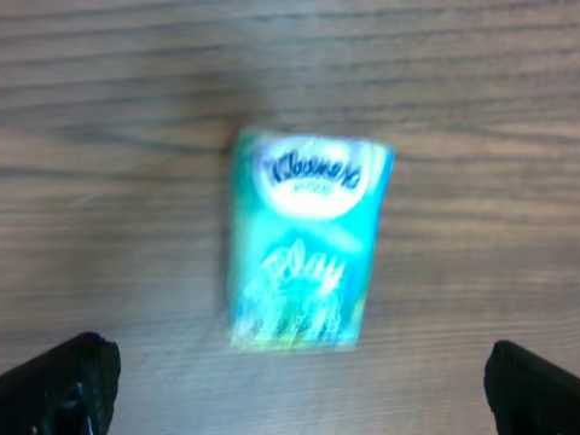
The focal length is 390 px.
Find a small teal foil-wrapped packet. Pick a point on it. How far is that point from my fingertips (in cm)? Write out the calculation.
Where the fingertips would meet: at (293, 357), depth ≈ 9.5 cm
Small teal foil-wrapped packet: at (311, 179), depth ≈ 12.3 cm
Ahead = object depth − fingertip depth = 12.3 − 9.5 = 2.8 cm
Right of the fingertips ≈ 0.5 cm
Down from the fingertips ≈ -4.6 cm
Distance = √(ahead² + right² + down²) = √(2.8² + 0.5² + (-4.6)²) = 5.4 cm
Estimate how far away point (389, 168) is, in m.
0.13
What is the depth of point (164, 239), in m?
0.15
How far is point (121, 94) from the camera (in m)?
0.13
